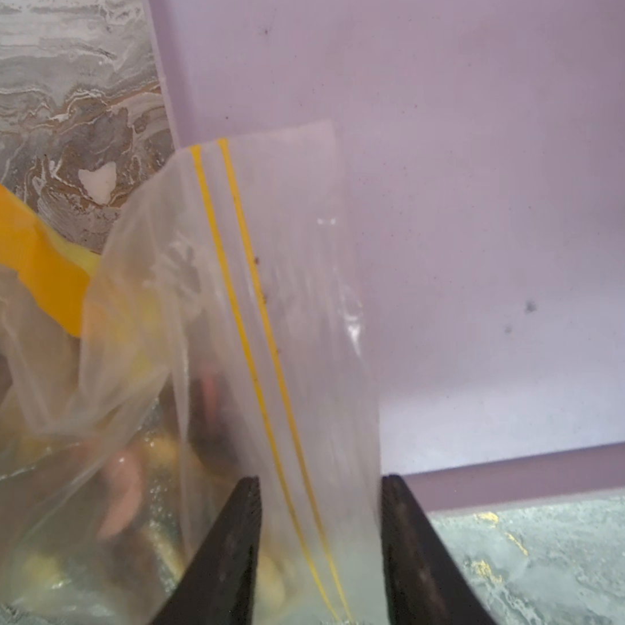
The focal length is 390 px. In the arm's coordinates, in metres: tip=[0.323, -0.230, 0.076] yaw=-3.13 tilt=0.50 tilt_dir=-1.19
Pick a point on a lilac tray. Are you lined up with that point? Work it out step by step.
Lilac tray: pixel (549, 176)
Where the gripper would land: (351, 409)
Error right in the picture ≈ 0.073 m
Error up in the picture ≈ 0.083 m
Picture right, in the arm's axes = (cos(yaw), sin(yaw)) = (cos(-3.13), sin(-3.13)) = (-1.000, -0.012)
Picture up, in the arm's axes = (-sin(yaw), cos(yaw)) = (0.012, -1.000)
Move = error right * picture right + error up * picture up = 0.073 * (-1.000, -0.012) + 0.083 * (0.012, -1.000) = (-0.072, -0.084) m
New position = tip + move = (0.323, -0.230) + (-0.072, -0.084) = (0.251, -0.314) m
Distance to move = sqrt((-0.072)^2 + (-0.084)^2) = 0.111 m
Lined up (within 0.02 m)? 0.111 >= 0.02, so no
